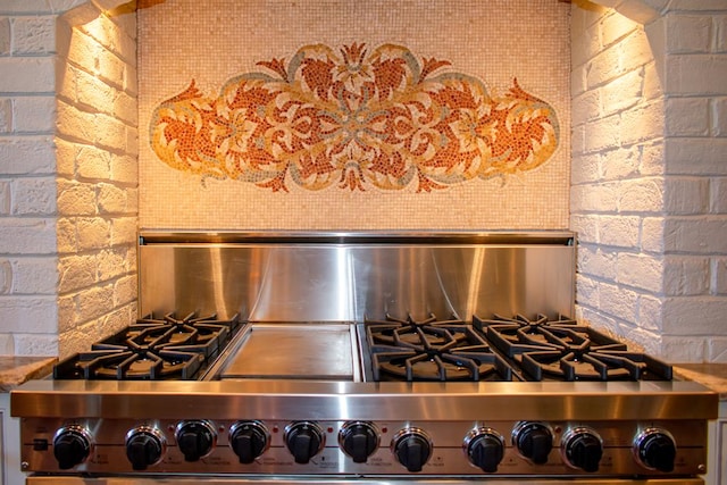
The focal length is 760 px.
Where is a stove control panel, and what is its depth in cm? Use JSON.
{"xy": [368, 446], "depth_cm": 139.3}
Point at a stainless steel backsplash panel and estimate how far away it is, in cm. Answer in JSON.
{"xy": [357, 276], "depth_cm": 200.5}
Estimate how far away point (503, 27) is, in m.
2.02
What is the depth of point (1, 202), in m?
1.61
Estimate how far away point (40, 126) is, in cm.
159.8
